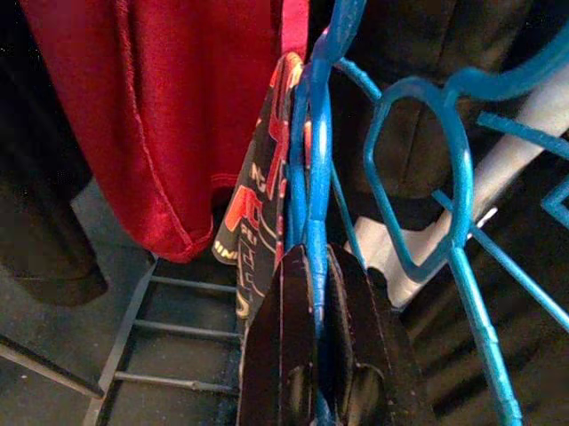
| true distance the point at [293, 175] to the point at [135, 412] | 91 cm |
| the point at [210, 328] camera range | 94 cm |
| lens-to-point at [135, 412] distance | 82 cm |
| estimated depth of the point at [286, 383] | 6 cm |
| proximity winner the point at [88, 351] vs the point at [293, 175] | the point at [293, 175] |
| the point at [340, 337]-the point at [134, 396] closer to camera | the point at [340, 337] |
